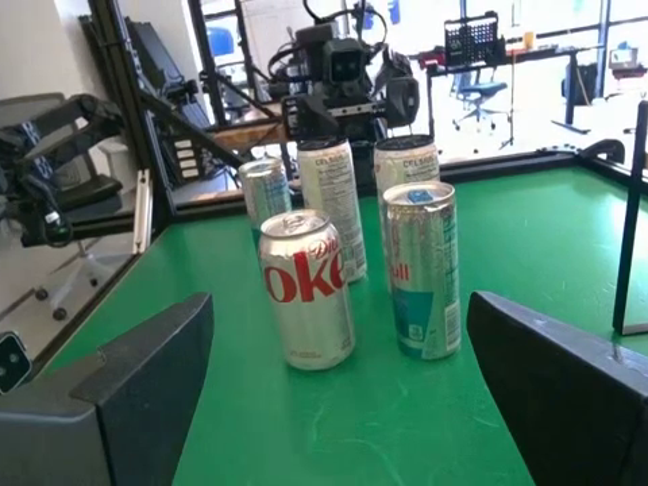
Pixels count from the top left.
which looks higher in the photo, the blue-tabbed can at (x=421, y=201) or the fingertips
The blue-tabbed can at (x=421, y=201).
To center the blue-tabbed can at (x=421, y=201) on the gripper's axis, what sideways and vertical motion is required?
7.0 cm to the right / 2.8 cm down.
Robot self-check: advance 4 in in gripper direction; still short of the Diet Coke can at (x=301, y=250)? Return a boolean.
True
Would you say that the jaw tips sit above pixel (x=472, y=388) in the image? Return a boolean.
True.
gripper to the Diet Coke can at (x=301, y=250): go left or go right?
Left.
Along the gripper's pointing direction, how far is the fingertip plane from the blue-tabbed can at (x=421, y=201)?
21.1 cm.
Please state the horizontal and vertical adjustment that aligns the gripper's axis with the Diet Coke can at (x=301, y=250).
1.7 cm to the left / 6.5 cm down.
